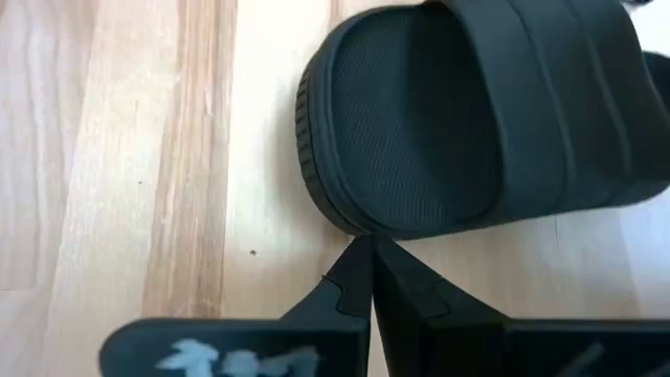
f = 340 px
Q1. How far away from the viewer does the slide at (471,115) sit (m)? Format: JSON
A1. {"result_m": 0.124}

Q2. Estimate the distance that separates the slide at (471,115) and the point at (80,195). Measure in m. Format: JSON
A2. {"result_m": 0.136}

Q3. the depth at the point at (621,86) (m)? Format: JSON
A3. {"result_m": 0.134}

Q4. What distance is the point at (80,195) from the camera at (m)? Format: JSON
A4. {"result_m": 0.105}

